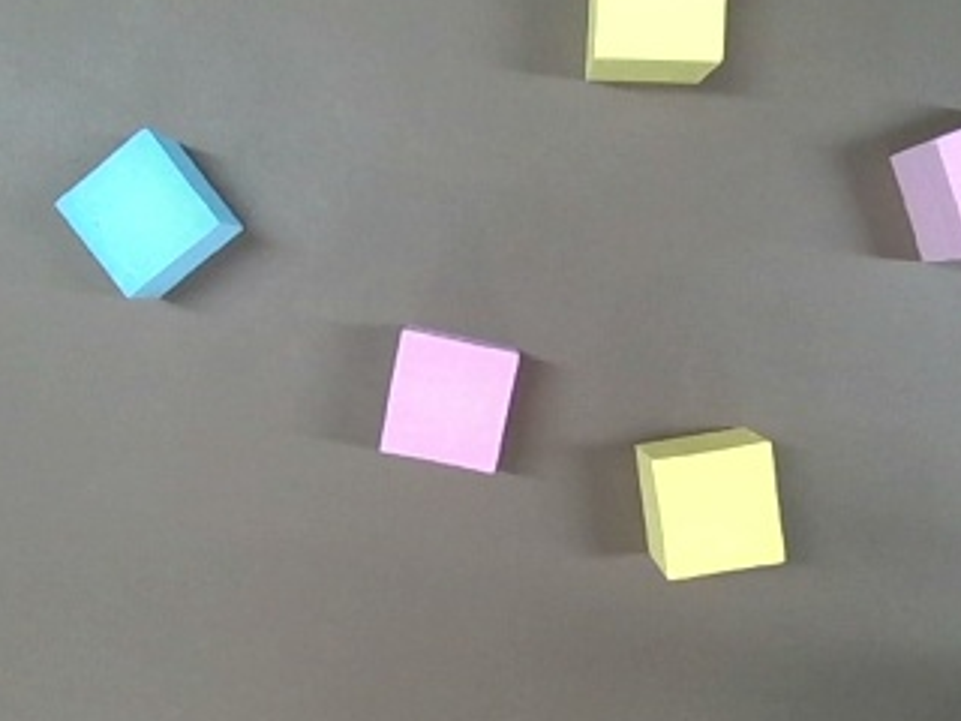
**Seen from the camera, in which direction would pushing the light blue block @ 145,211 sideways never bring it nearer to the yellow block @ 713,521: right or left?**
left

**If you spun the picture half a turn, which of the yellow block @ 713,521 or the light blue block @ 145,211 would sit lower in the frame?**
the light blue block

**Does a band rising from the image's bottom edge touch the light blue block @ 145,211 before it touches the yellow block @ 713,521?**
no

